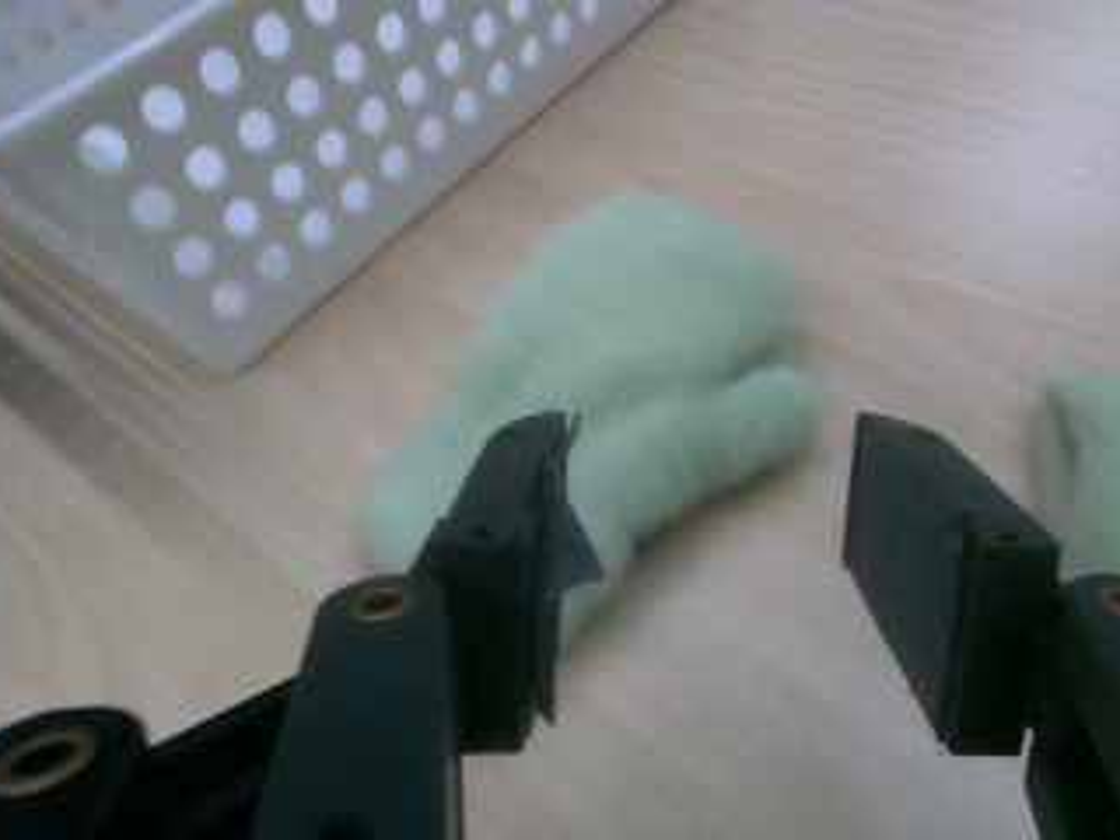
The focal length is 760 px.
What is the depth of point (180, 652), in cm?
16.7
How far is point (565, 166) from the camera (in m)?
0.241
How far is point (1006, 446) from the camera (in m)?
0.166
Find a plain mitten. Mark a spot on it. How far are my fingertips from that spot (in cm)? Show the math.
Where the fingertips would meet: at (699, 464), depth ≈ 11.2 cm
Plain mitten: at (635, 362), depth ≈ 16.2 cm
Forward = object depth − fingertip depth = 16.2 − 11.2 = 5.0 cm
Right of the fingertips ≈ -1.0 cm
Down from the fingertips ≈ -1.9 cm
Straight-line distance = √(forward² + right² + down²) = √(5.0² + (-1.0)² + (-1.9)²) = 5.4 cm
